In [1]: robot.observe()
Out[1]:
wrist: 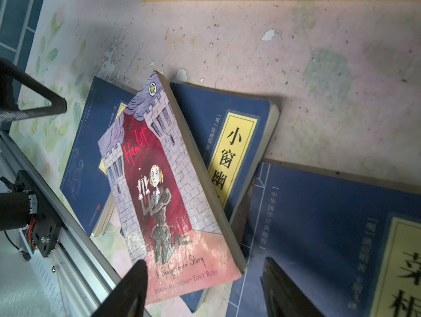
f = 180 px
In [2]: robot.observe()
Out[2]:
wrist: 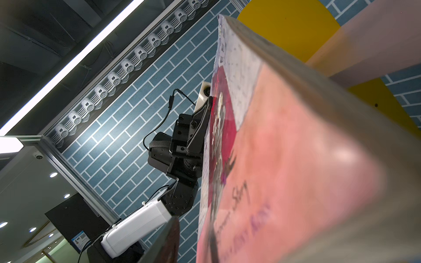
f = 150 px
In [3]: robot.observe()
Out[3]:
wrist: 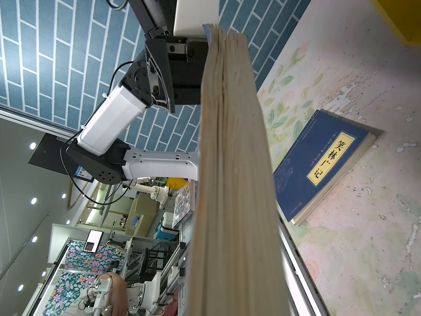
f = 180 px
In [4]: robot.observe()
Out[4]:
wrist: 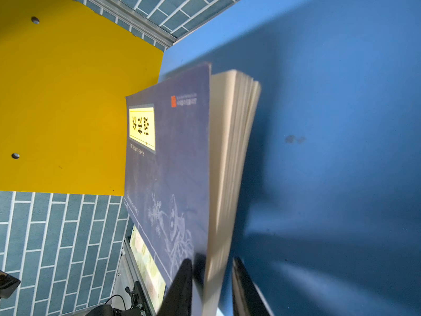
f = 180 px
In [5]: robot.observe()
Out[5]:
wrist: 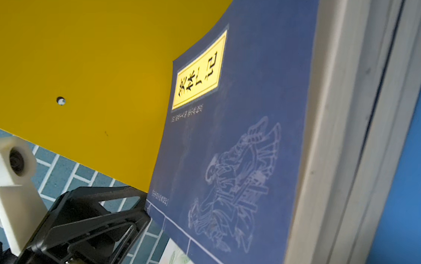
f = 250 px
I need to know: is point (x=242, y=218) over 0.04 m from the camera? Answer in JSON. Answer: {"result": true}
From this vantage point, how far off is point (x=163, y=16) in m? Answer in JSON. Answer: {"result_m": 0.251}
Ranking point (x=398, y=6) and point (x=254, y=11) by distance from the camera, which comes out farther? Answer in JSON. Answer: {"result": "point (x=254, y=11)"}
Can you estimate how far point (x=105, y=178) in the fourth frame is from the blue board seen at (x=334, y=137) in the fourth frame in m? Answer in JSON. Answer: {"result_m": 0.255}
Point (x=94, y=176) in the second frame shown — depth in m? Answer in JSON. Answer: {"result_m": 0.657}
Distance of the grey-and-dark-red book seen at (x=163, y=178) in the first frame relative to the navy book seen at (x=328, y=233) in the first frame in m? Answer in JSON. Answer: {"result_m": 0.141}
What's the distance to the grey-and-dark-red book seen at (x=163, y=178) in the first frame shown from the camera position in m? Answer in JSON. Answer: {"result_m": 0.175}
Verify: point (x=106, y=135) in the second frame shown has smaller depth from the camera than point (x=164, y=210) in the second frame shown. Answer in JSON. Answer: {"result": false}
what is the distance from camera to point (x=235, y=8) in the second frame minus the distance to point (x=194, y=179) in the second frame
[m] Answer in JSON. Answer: {"result_m": 0.357}
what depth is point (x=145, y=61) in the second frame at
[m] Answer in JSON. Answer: {"result_m": 0.646}
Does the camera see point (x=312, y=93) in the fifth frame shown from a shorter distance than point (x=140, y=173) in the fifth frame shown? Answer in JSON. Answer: {"result": true}
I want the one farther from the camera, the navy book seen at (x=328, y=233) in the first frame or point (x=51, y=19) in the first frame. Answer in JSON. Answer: {"result": "point (x=51, y=19) in the first frame"}
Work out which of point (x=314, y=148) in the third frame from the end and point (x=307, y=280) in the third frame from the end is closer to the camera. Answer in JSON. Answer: {"result": "point (x=307, y=280) in the third frame from the end"}
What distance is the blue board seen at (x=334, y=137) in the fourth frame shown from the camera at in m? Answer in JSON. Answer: {"result_m": 0.075}
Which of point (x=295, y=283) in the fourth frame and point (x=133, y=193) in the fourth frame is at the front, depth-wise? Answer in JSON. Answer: {"result": "point (x=295, y=283) in the fourth frame"}
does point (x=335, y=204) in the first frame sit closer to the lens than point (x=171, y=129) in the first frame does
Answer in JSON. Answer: {"result": true}
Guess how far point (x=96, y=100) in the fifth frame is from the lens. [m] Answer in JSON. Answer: {"result_m": 0.225}
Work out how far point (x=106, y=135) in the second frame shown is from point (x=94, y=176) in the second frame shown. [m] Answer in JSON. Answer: {"result_m": 0.177}
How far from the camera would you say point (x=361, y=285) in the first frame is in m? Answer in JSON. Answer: {"result_m": 0.117}
